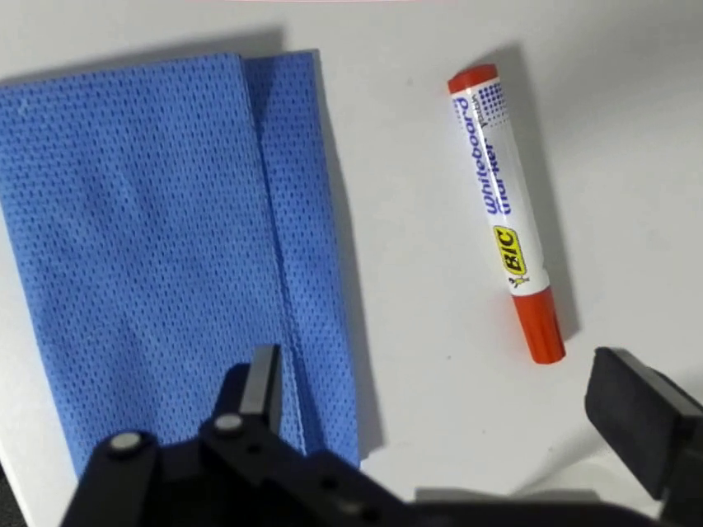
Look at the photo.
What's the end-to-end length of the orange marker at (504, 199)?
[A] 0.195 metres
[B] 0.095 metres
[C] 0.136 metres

[C] 0.136 metres

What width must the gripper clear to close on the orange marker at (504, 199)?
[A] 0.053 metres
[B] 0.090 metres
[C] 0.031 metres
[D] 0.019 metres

[D] 0.019 metres

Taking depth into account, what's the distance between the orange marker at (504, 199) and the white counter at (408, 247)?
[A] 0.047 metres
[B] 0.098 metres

[A] 0.047 metres

